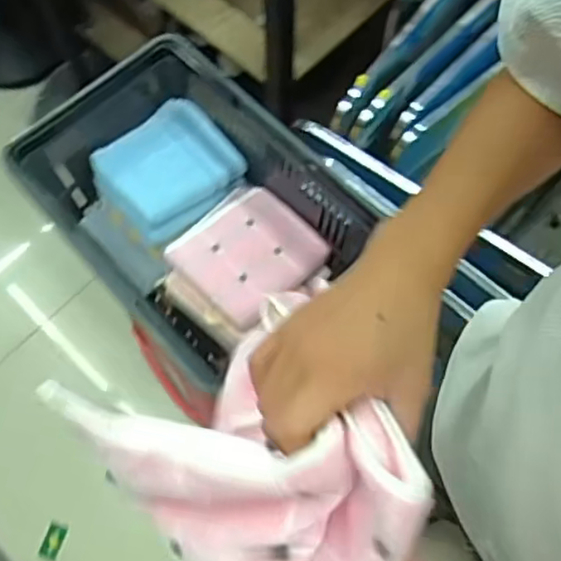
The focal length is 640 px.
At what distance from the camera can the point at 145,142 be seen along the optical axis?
1.007 m

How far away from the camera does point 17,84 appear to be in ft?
6.421

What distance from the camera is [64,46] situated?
179.5 cm

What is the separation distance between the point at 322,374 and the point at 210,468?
8.0 cm

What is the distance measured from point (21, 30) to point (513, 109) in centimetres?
167.5

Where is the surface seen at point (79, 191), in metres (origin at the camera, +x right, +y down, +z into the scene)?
(-0.337, -0.149, 1.054)

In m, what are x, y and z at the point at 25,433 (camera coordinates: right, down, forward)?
(-0.618, 0.368, 1.541)

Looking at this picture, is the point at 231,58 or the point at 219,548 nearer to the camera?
the point at 219,548

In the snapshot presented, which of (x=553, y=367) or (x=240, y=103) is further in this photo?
(x=240, y=103)

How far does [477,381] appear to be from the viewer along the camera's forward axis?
596 millimetres

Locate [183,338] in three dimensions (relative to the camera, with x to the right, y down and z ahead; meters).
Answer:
(-0.156, 0.091, 1.024)

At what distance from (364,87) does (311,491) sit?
2.785ft

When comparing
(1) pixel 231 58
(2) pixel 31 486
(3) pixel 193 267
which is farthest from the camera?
(2) pixel 31 486

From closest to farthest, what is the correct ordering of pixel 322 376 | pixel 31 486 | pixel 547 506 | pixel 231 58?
pixel 322 376, pixel 547 506, pixel 231 58, pixel 31 486

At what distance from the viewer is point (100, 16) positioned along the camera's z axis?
1.710 metres

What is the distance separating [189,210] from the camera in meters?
0.993

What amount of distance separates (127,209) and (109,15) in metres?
0.983

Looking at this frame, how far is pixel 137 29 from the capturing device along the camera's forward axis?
1778 mm

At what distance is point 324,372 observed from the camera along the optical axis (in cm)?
35.4

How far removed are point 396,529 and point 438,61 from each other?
2.988ft

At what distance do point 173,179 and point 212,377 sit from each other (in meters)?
0.313

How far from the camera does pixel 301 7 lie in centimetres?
136.4
